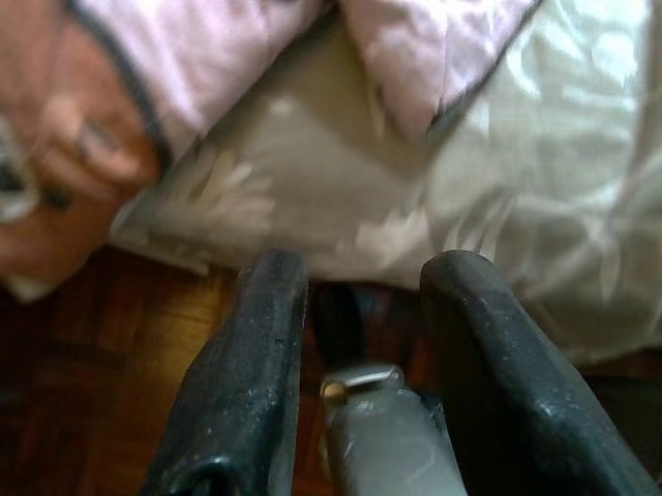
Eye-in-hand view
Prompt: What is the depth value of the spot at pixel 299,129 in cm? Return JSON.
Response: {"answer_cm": 23.1}

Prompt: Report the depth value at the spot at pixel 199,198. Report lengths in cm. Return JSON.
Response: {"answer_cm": 25.2}

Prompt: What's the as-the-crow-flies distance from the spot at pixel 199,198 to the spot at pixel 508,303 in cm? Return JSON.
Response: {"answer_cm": 21.4}

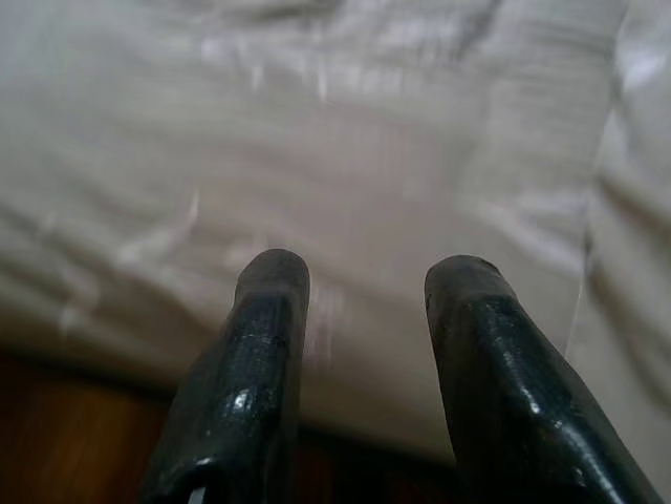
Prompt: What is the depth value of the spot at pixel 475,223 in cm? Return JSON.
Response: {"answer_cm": 30.7}

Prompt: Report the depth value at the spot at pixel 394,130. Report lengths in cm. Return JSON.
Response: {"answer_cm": 34.1}

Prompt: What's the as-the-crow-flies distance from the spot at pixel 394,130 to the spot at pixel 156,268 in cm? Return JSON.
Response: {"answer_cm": 21.0}

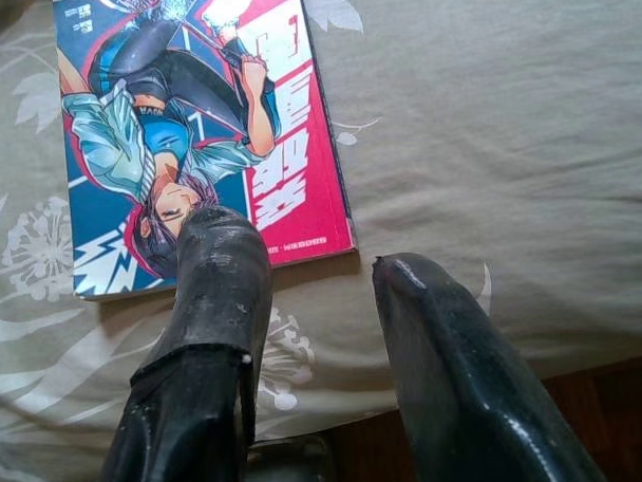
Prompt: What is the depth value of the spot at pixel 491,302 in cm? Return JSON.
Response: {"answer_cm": 24.9}

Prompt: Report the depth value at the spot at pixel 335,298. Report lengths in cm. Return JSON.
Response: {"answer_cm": 24.8}

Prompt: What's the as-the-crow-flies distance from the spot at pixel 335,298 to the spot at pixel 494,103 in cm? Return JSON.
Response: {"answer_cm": 15.2}

